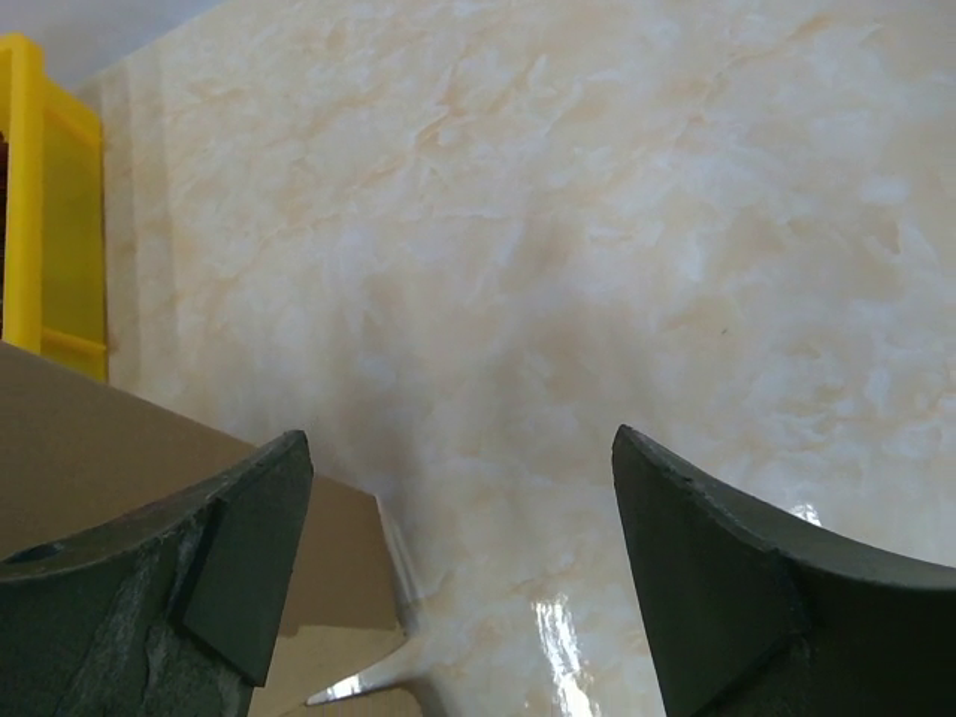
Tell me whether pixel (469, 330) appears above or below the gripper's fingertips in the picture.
Pixel (469, 330) appears above the gripper's fingertips in the picture.

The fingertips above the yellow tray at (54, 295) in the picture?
No.

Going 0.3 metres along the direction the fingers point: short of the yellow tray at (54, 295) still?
no

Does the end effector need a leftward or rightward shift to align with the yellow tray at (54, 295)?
Going by the photo, left.

